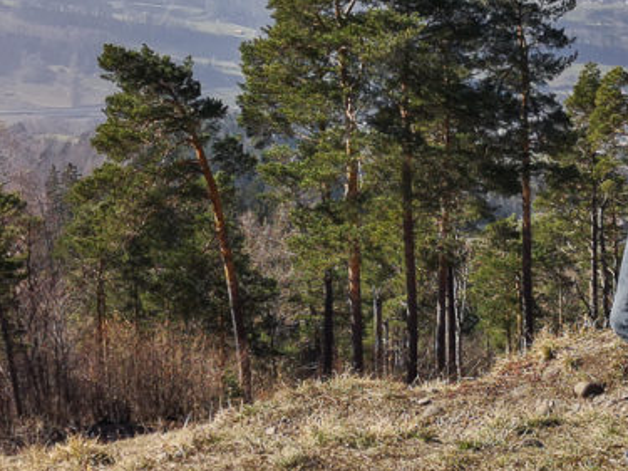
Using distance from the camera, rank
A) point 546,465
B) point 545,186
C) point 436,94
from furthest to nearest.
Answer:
point 545,186
point 436,94
point 546,465

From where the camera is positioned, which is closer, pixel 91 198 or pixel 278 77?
pixel 278 77

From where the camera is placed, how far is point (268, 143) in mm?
26288

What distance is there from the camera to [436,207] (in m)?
19.6

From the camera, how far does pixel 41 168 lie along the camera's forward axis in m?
68.8

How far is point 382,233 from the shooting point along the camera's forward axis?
19.0 metres

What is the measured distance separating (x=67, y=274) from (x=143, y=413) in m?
13.2

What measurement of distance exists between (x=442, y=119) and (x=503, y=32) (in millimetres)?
2855

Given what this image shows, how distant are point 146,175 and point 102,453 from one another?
14448 mm

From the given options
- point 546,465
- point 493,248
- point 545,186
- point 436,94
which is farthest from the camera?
point 493,248

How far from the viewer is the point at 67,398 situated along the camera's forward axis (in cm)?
3008

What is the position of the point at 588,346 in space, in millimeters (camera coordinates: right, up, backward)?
(3154, -1245, -9746)

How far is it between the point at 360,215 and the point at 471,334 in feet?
99.6

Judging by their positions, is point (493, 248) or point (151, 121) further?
point (493, 248)

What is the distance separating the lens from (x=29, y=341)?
3544 centimetres

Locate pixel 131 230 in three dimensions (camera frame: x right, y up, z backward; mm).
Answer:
(-4998, 229, -24394)

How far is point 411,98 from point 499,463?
1324 centimetres

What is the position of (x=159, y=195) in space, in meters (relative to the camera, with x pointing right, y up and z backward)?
(-3.77, 1.07, -21.63)

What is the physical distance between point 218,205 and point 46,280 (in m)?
25.6

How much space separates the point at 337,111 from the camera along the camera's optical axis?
1884 centimetres

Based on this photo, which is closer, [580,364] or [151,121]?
[580,364]

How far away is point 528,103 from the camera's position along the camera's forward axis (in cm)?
2099

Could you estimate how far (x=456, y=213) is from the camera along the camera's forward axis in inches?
847
